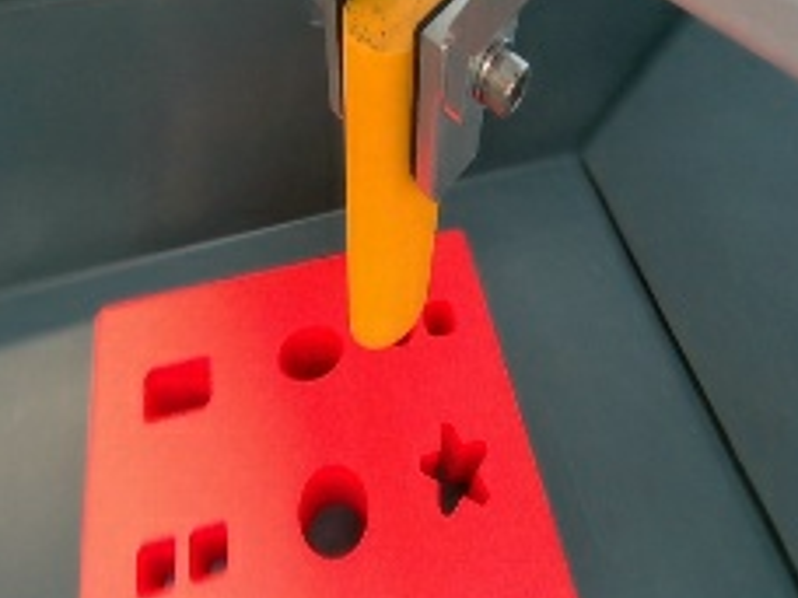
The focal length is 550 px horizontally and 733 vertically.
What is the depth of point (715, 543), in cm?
31.9
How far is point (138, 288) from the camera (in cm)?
38.4
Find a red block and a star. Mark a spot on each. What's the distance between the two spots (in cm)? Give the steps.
Red block: pixel (274, 498), depth ≈ 27.4 cm
Star: pixel (453, 466), depth ≈ 30.9 cm
Offset across the image ≈ 9.5 cm
Depth offset = 30.9 - 27.4 = 3.5 cm
Straight-line distance = √(offset across the image² + depth offset²) = √(9.5² + 3.5²) = 10.1 cm
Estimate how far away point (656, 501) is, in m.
0.33
